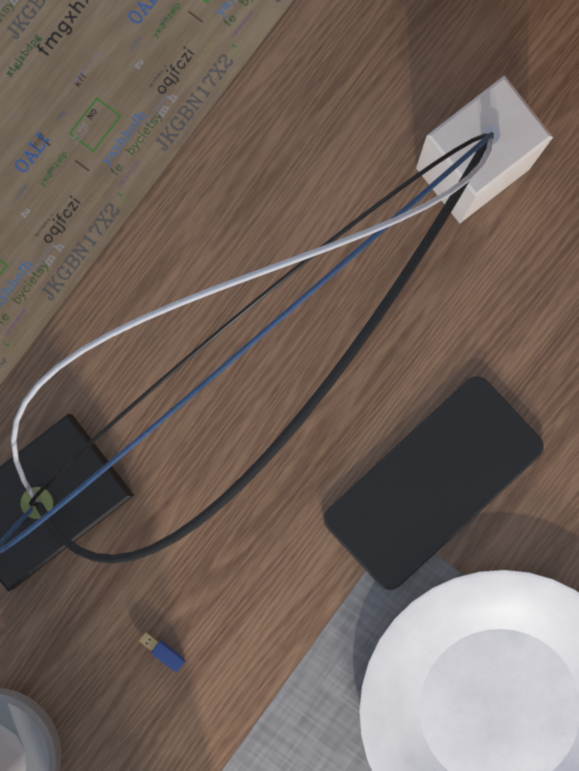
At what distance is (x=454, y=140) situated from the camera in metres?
1.180

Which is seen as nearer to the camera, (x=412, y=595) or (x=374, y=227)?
(x=374, y=227)

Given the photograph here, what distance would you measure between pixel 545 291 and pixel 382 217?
131 millimetres

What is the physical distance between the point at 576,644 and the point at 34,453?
0.415 m

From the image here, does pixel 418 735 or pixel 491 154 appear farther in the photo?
pixel 418 735

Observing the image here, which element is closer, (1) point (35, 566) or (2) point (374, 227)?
(2) point (374, 227)

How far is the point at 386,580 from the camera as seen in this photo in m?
1.305

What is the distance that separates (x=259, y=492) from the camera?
1.318m

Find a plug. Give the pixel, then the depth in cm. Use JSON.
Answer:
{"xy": [163, 652], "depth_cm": 130.3}

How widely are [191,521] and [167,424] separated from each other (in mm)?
263

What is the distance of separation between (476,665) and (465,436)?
0.166 metres

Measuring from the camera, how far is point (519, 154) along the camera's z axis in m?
1.179

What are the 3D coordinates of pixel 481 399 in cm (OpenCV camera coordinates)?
(14.0, 1.0, 130.8)

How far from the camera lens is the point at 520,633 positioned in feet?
4.285

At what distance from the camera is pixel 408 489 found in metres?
1.307

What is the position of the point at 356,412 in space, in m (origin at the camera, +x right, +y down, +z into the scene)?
(0.049, 0.020, 1.318)

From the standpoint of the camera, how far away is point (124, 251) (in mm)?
1326

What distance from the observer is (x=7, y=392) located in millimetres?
1324
